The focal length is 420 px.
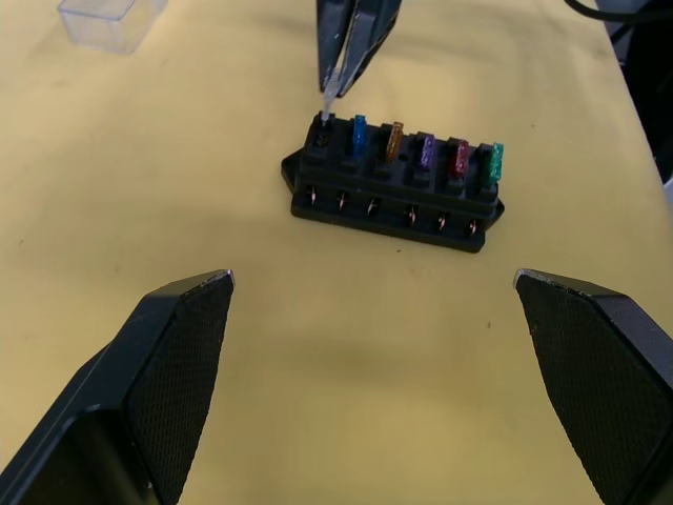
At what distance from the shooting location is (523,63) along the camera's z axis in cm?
31.0

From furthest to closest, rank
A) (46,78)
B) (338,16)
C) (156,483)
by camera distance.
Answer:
(46,78), (338,16), (156,483)

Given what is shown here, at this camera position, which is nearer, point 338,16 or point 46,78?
point 338,16

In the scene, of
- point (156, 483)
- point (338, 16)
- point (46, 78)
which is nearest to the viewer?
point (156, 483)

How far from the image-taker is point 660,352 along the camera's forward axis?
0.205 feet

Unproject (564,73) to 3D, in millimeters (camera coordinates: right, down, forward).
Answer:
(173, -135, 307)

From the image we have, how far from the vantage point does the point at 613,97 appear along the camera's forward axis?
0.29 m

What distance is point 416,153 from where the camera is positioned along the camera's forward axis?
203mm

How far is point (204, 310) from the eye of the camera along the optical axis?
0.08 metres

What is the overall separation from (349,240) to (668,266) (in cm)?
16.9

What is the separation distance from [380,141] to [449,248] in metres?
0.07

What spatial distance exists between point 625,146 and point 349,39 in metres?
0.21

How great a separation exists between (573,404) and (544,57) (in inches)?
12.63

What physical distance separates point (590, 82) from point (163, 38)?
0.31m

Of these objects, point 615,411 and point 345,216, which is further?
point 345,216

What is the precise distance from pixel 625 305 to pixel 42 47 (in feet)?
1.13

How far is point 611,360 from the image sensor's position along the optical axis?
0.222 ft

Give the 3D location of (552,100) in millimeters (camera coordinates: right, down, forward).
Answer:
(153, -107, 288)

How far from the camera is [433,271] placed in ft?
0.67

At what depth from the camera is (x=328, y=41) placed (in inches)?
6.36

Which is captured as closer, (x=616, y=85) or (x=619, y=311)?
(x=619, y=311)

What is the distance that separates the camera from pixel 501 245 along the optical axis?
0.710ft

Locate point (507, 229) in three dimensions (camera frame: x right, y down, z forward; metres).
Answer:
(0.093, -0.012, 0.223)
